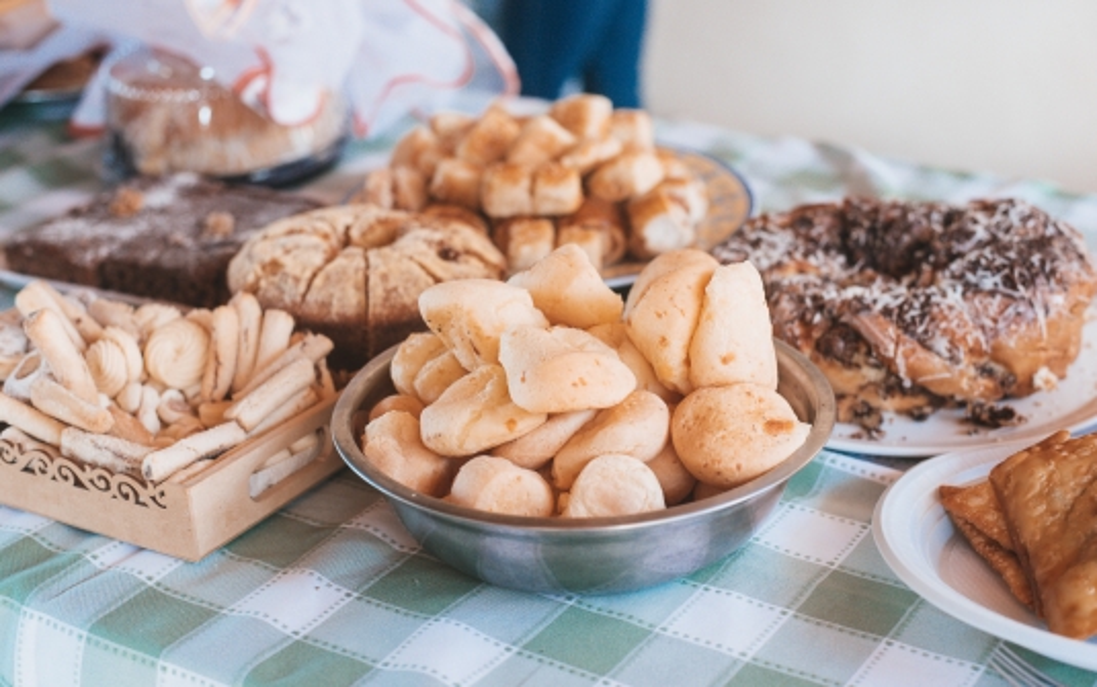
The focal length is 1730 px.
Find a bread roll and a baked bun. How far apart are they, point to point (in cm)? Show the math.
Bread roll: pixel (669, 322), depth ≈ 96.7 cm
Baked bun: pixel (357, 271), depth ≈ 124.5 cm
Difference across the image ≈ 20.9 cm
Depth difference = 124.5 − 96.7 = 27.8 cm
Straight-line distance = √(difference across the image² + depth difference²) = √(20.9² + 27.8²) = 34.8 cm
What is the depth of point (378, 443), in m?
0.97
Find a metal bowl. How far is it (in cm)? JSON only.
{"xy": [587, 538], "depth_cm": 91.4}
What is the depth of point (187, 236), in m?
1.41
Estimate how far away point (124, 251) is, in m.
1.39
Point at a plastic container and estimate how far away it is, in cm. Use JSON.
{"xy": [210, 126], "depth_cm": 161.1}
